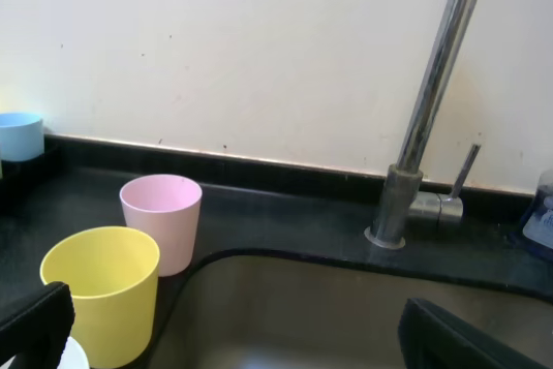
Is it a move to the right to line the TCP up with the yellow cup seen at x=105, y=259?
no

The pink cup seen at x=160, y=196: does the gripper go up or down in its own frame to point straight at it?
down

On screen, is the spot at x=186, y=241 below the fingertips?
no

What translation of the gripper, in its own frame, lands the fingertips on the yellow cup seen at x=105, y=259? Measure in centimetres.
left: 10.4 cm, down: 9.6 cm, forward: 13.4 cm

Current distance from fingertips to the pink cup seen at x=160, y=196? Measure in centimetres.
25.9 cm

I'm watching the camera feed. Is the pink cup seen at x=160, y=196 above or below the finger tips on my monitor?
above

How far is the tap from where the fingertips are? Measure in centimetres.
33.1 cm

